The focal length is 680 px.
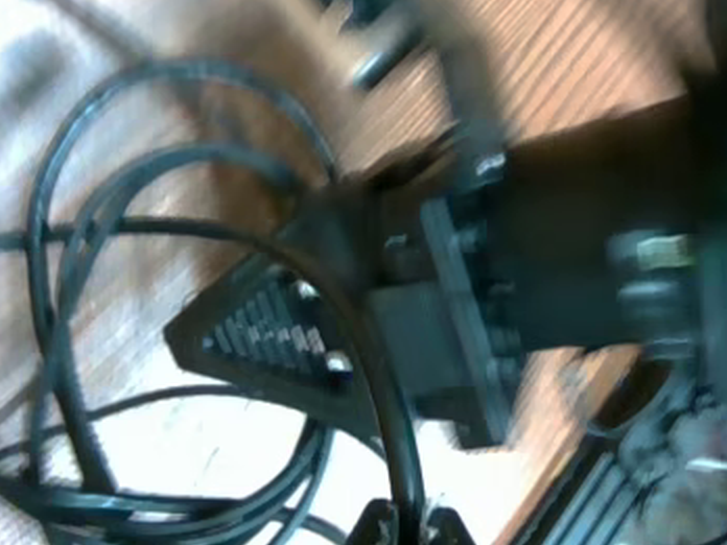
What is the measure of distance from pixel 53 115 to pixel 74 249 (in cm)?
4.1

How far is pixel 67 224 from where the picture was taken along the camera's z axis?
22.3 cm

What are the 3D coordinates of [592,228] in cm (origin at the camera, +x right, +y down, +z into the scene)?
(5.1, -1.0, 14.8)

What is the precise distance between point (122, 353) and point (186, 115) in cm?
8.4

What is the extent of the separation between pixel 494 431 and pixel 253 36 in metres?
0.167

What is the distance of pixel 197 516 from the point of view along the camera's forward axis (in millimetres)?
230

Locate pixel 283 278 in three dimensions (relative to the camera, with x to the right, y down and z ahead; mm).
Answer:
(-20, 2, 179)

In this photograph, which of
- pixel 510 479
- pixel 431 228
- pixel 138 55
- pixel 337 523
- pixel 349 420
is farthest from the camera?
pixel 510 479

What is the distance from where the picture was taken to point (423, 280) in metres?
0.148

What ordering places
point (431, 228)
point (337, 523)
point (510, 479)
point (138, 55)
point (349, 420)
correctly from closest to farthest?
1. point (431, 228)
2. point (349, 420)
3. point (138, 55)
4. point (337, 523)
5. point (510, 479)

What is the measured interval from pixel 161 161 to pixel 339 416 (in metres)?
0.111

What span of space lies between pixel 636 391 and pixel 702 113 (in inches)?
11.25

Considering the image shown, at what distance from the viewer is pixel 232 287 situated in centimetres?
18.7

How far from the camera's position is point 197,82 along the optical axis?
0.778 ft

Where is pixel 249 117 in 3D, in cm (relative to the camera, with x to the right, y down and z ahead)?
(-4.0, -5.5, 24.9)

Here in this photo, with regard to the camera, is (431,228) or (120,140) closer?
(431,228)

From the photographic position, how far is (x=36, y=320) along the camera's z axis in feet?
0.728

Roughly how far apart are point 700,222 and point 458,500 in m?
0.234

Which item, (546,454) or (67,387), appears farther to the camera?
(546,454)

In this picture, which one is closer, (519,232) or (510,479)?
(519,232)

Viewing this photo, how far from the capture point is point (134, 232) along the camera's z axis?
23.4cm

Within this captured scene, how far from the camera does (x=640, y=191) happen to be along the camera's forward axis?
0.471 feet

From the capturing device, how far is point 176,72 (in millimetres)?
233
